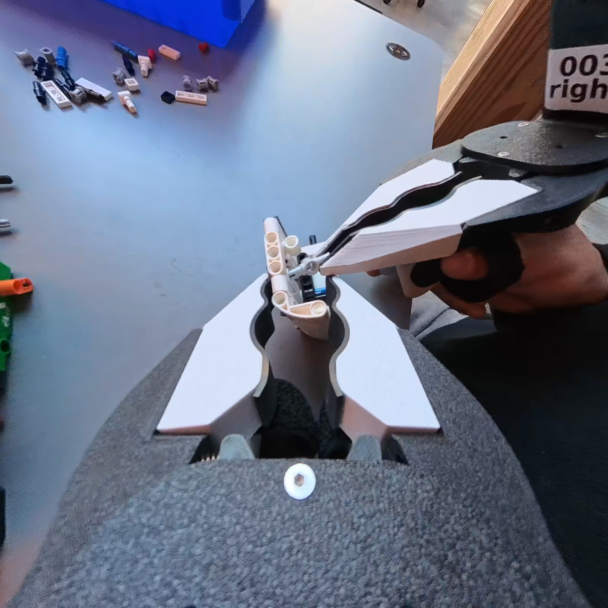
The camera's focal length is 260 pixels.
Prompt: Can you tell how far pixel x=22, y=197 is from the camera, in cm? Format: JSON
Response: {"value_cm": 15.5}

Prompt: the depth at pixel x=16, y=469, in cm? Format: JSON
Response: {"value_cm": 11.2}

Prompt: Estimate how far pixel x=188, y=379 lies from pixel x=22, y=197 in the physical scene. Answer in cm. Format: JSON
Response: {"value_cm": 18.1}

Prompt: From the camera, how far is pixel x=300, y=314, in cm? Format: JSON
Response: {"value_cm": 11.1}

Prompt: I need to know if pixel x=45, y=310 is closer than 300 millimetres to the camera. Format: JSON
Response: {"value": true}

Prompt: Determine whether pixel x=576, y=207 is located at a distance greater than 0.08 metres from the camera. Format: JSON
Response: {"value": true}

